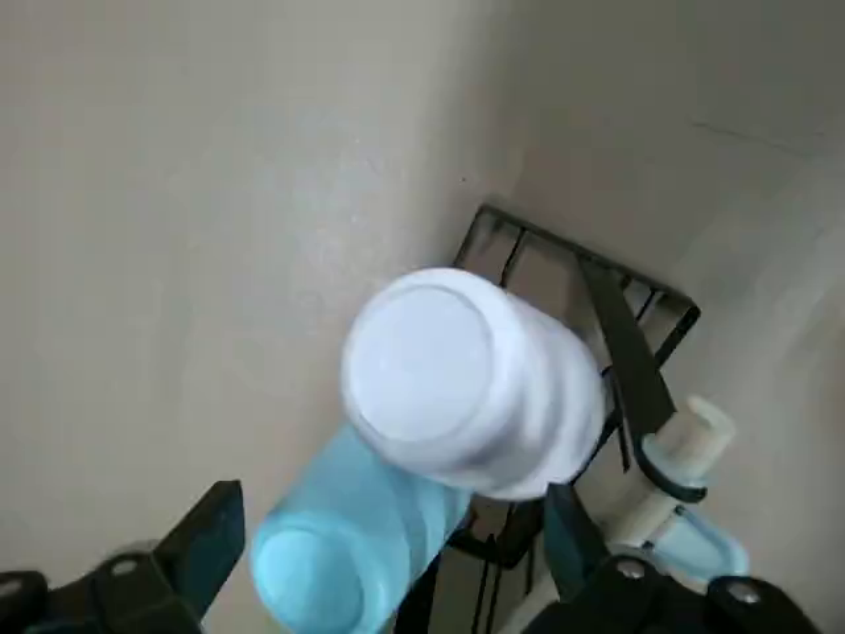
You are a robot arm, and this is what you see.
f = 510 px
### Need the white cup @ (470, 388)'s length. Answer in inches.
approx. 3.8 in

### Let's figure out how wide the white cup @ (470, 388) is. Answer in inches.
approx. 2.6 in

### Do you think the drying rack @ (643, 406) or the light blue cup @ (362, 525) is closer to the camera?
the drying rack

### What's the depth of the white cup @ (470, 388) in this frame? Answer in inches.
approx. 6.2 in

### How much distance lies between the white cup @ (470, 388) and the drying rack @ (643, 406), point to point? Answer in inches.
approx. 1.9 in

